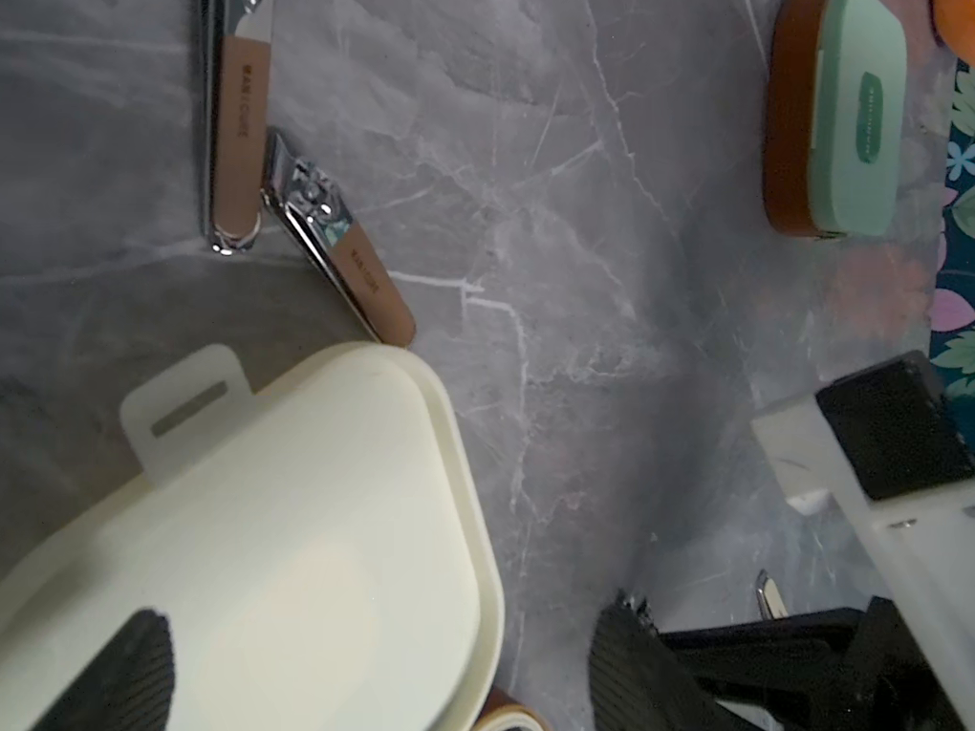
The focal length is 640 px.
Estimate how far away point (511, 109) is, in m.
0.188
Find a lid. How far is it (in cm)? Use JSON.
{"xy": [860, 75], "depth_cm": 30.7}
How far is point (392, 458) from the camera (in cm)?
16.2
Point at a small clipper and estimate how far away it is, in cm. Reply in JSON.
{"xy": [300, 191], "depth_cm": 13.5}
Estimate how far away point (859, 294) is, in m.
0.415
